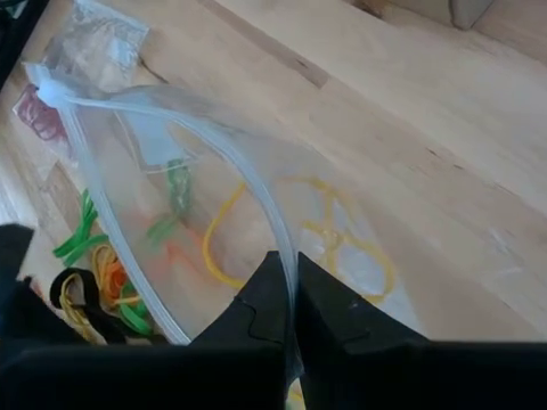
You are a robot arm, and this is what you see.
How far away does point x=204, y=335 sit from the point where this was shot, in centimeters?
about 6.1 centimetres
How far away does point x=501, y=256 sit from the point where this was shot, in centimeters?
about 18.5 centimetres
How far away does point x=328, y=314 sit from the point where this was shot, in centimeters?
about 6.9 centimetres
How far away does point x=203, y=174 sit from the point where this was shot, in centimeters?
about 28.3 centimetres
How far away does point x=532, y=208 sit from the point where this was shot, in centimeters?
about 18.2 centimetres
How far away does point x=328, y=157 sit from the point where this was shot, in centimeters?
about 23.6 centimetres
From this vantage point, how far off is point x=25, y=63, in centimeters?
about 40.1 centimetres
